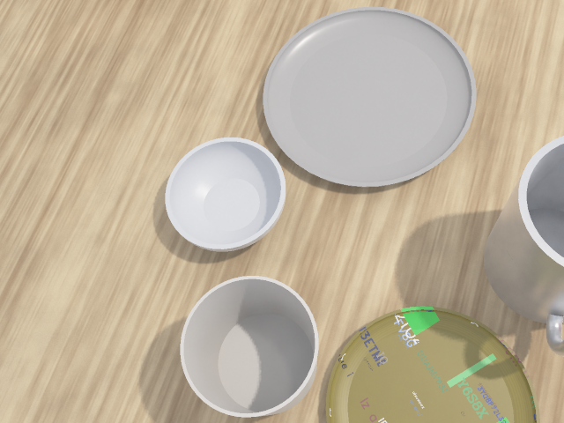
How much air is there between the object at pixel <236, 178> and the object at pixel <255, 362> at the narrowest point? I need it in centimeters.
approx. 4.5 cm
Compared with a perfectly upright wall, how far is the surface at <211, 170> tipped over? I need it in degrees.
approx. 54°
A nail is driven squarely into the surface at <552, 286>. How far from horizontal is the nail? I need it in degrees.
approx. 0°
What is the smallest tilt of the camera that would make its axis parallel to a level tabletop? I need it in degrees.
approx. 66°
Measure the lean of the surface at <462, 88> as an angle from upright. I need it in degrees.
approx. 66°
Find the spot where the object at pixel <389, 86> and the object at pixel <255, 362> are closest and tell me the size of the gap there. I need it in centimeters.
approx. 11.3 cm
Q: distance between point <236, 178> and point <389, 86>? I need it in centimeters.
approx. 15.8 cm
